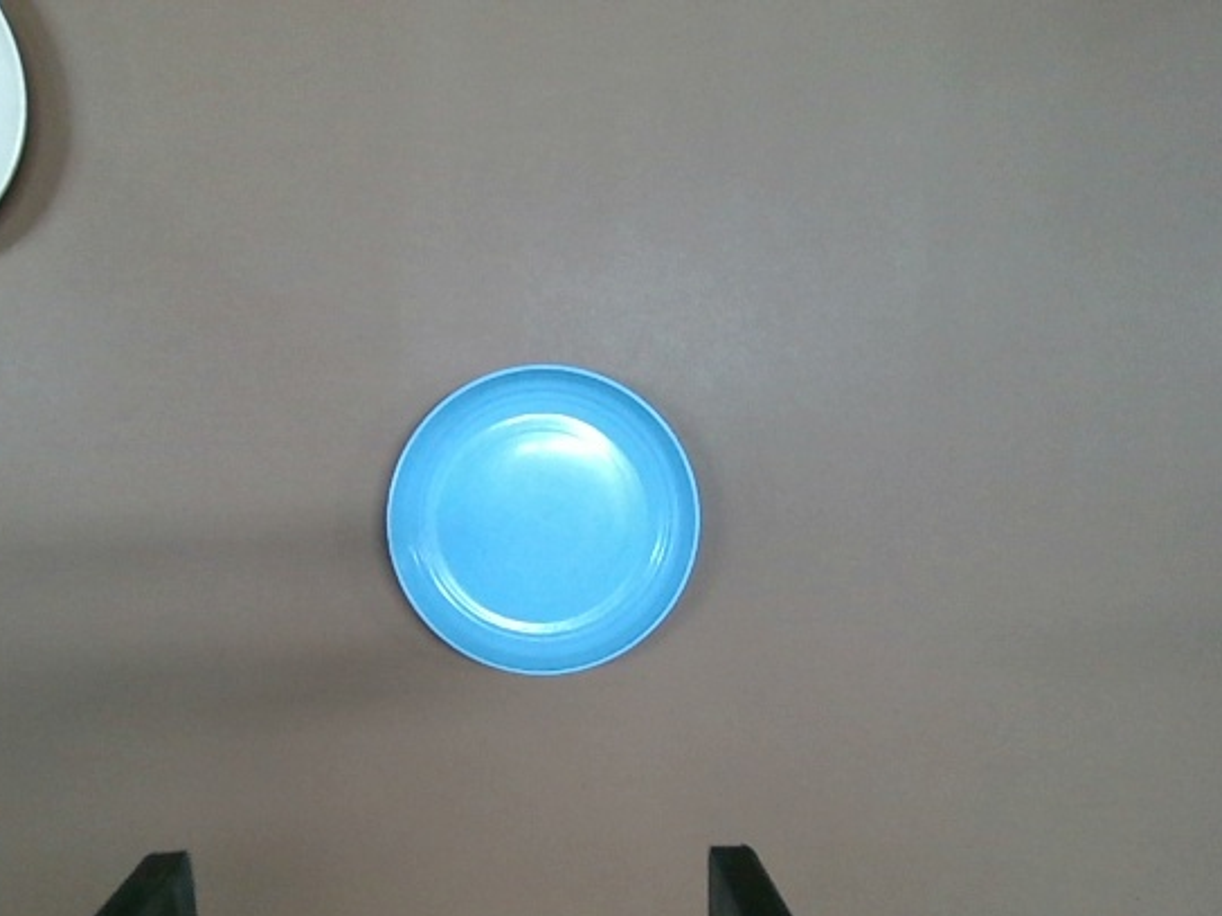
[request] In this image, is the blue plate narrower than 8.7 centimeters?
A. Yes
B. No
[reply] B
